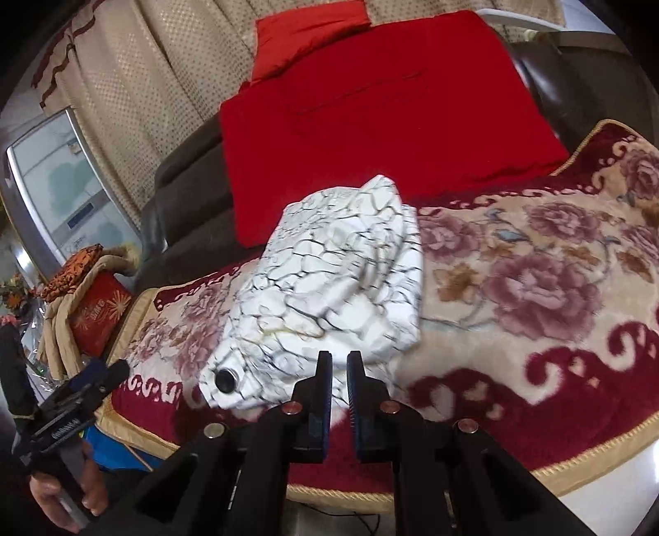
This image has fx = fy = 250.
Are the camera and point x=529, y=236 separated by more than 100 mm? Yes
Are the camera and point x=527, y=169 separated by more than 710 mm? No
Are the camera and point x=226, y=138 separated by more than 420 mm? Yes
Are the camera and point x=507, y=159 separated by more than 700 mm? No
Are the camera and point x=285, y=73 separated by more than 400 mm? Yes
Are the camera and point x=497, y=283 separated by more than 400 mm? No
